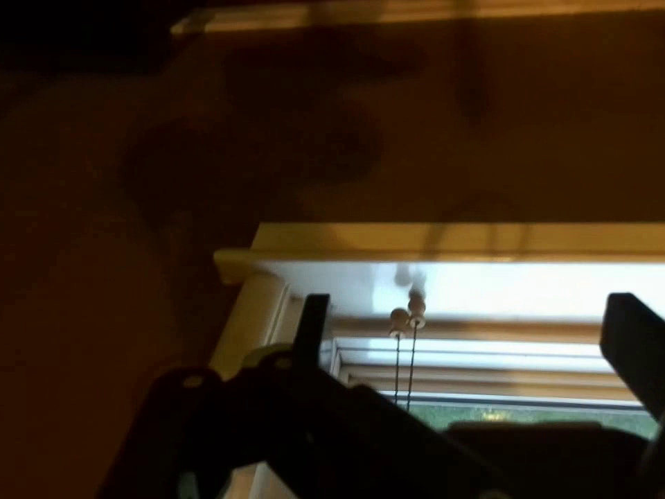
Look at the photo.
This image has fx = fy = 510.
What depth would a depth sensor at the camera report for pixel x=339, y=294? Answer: 504 millimeters
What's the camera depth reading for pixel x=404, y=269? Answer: 467 millimeters
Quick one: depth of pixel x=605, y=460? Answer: 85 millimeters
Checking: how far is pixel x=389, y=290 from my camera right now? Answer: 489 millimeters
